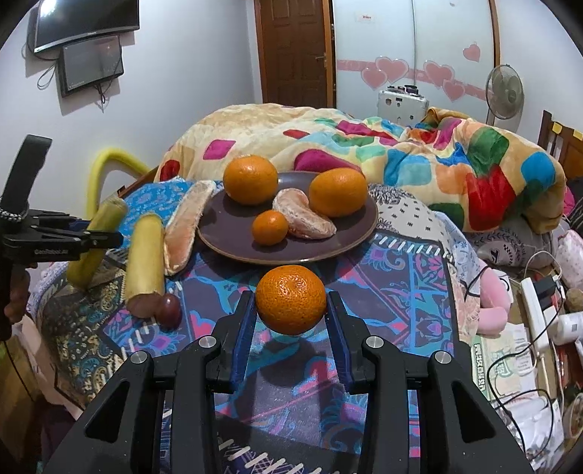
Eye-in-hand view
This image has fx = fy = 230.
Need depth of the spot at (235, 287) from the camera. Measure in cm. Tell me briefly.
The camera sees the spot at (235, 287) at a depth of 19 centimeters.
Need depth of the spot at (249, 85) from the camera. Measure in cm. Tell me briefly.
The camera sees the spot at (249, 85) at a depth of 230 centimeters.
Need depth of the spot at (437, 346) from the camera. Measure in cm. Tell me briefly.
The camera sees the spot at (437, 346) at a depth of 13 centimeters.
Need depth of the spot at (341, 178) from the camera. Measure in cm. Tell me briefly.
The camera sees the spot at (341, 178) at a depth of 22 centimeters.
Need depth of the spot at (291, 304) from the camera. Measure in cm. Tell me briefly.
The camera sees the spot at (291, 304) at a depth of 10 centimeters.
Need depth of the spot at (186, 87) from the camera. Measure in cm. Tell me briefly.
The camera sees the spot at (186, 87) at a depth of 142 centimeters.
